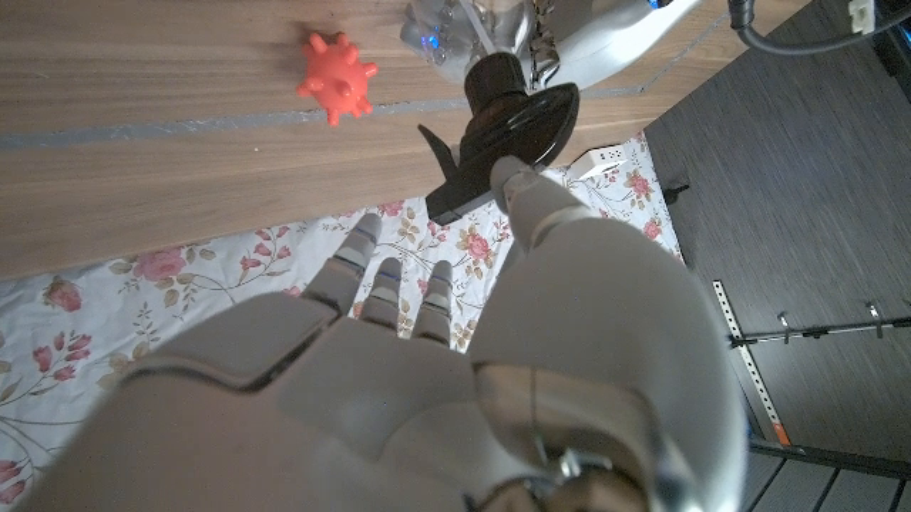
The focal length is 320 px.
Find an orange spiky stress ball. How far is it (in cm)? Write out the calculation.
Pixel: (333, 83)
Opposite edges: (315, 98), (358, 56)
Size in pixels = √((358 - 315)² + (98 - 56)²) = 60 px
Physical size ≈ 4.8 cm
Distance = focal length × physical size / size in pixels = 320 × 4.8 / 60 = 25.6 cm
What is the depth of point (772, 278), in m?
1.633
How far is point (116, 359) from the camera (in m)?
0.445
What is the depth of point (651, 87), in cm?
62.0
